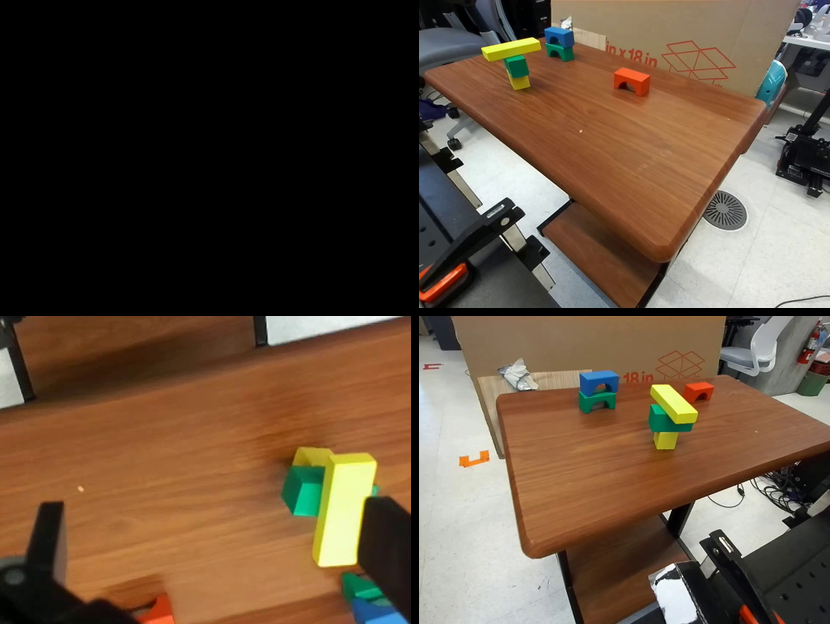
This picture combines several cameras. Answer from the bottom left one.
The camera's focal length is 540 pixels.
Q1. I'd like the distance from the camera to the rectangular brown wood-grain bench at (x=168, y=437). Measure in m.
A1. 0.444 m

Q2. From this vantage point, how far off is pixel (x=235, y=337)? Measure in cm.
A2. 117.9 cm

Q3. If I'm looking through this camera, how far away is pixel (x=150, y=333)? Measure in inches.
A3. 44.5 in

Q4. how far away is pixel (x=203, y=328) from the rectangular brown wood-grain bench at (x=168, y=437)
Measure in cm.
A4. 76.0 cm

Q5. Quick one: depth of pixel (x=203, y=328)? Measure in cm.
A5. 115.3 cm

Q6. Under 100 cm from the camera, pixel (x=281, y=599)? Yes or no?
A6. Yes

